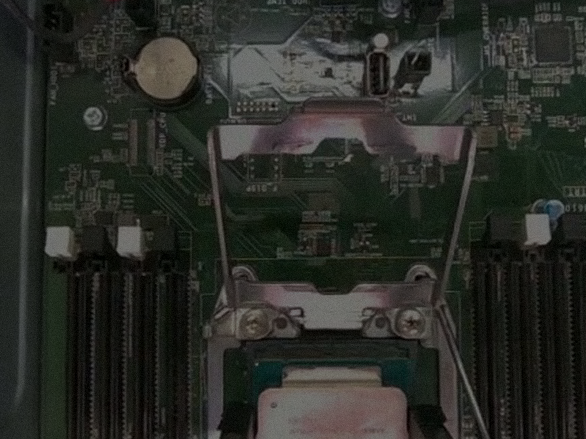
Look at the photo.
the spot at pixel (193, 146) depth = 17.0cm.
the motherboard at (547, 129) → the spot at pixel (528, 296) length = 5.3cm.
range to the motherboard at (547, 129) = 16.8cm.
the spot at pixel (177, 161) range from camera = 17.0cm.
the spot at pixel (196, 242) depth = 16.8cm.
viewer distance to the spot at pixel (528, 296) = 16.2cm.
